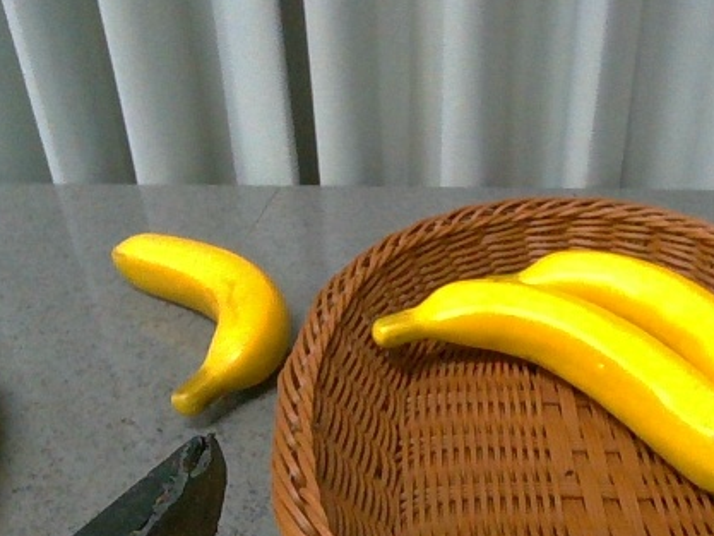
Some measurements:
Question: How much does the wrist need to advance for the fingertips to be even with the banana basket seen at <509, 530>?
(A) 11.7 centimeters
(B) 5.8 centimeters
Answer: (A) 11.7 centimeters

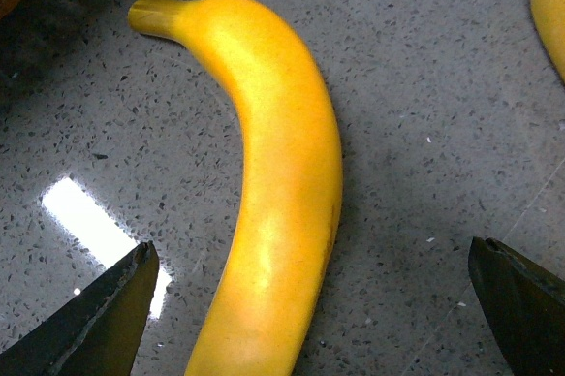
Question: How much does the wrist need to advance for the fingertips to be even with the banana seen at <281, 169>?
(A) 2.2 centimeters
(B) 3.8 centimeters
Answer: (B) 3.8 centimeters

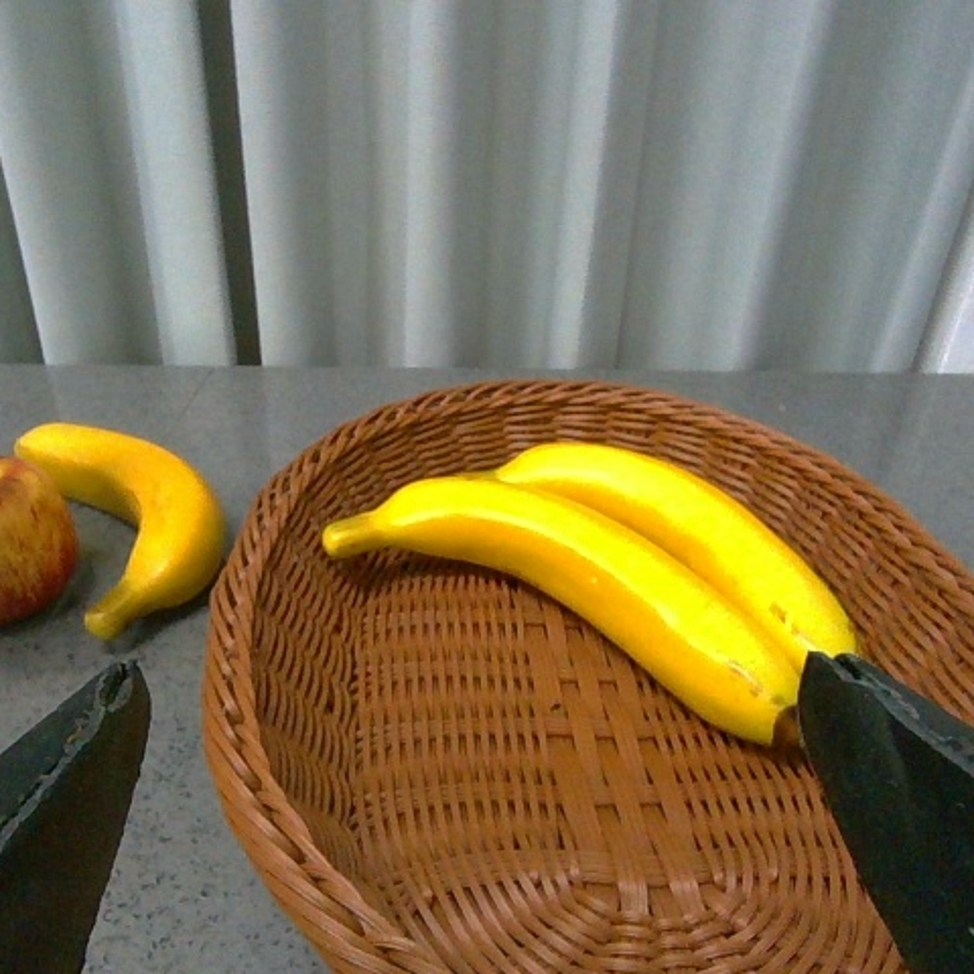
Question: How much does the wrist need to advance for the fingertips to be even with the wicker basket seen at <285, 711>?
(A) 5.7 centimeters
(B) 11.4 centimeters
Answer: (B) 11.4 centimeters

